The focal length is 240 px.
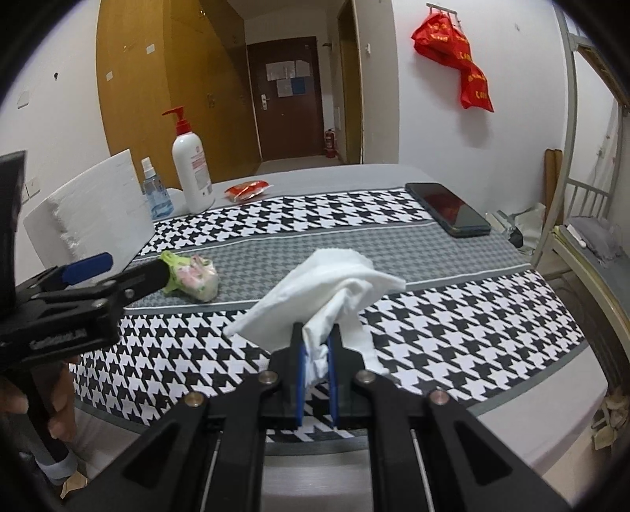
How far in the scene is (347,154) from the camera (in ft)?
8.710

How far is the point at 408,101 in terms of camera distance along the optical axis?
984 millimetres

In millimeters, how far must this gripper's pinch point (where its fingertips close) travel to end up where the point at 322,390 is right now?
49

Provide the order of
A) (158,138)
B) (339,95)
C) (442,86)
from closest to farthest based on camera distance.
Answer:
(442,86)
(158,138)
(339,95)

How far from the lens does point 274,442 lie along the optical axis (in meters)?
0.120

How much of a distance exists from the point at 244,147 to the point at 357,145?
1.374 metres

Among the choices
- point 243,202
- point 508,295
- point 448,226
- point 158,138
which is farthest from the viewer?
point 158,138

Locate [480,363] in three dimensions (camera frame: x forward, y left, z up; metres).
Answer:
(0.142, -0.126, -0.073)

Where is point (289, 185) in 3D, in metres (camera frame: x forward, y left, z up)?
(0.444, 0.050, 0.159)

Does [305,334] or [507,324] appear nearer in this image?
[305,334]

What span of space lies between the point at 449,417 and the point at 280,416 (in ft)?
0.163

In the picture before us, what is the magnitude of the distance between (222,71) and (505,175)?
2673 mm

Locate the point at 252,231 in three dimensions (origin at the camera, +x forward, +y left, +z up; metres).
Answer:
(0.316, 0.084, 0.050)

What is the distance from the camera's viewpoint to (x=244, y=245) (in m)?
0.291

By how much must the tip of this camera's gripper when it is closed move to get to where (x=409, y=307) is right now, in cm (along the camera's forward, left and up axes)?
(6.6, -8.0, 0.2)

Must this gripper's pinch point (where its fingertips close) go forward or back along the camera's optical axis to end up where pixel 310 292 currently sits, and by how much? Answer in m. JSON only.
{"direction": "back", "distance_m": 0.019}

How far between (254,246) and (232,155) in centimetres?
232.1

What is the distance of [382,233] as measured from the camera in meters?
0.288

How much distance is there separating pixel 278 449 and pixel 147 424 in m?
0.106

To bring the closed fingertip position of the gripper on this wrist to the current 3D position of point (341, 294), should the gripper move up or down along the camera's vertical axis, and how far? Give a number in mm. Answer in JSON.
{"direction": "up", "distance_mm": 24}

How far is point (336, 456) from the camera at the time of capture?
110 mm

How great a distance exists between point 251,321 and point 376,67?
5.735 ft

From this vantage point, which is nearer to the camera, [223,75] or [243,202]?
[243,202]

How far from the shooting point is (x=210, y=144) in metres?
1.639

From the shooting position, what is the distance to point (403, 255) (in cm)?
25.2

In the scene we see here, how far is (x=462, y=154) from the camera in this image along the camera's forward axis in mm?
1159
